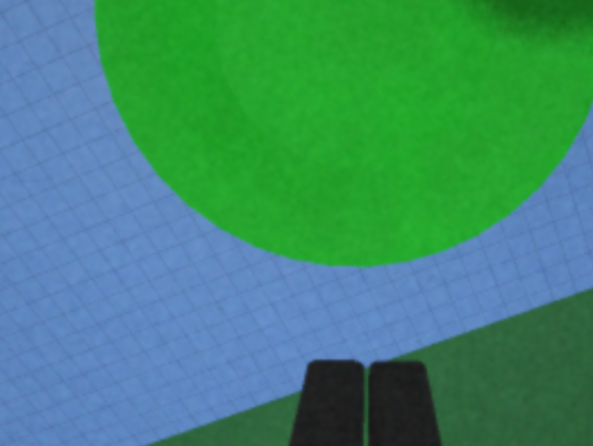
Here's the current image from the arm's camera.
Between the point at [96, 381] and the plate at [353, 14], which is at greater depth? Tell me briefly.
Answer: the point at [96, 381]
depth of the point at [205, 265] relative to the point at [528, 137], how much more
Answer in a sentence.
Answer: My estimate is 64 mm.
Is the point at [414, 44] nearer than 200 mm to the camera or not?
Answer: No
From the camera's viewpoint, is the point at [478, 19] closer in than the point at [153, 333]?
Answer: Yes
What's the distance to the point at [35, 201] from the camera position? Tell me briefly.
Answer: Around 389 mm.
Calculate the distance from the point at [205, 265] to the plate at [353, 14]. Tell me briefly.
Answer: approx 163 mm
